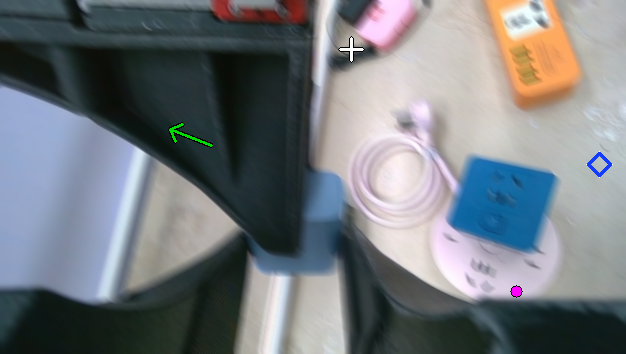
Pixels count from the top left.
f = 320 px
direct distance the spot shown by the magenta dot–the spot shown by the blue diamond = 13.5 centimeters
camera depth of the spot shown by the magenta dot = 26.1 centimeters
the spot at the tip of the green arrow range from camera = 9.1 centimeters
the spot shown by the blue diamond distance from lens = 27.5 centimeters
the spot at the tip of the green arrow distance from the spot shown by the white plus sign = 37.1 centimeters
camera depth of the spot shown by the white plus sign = 41.6 centimeters
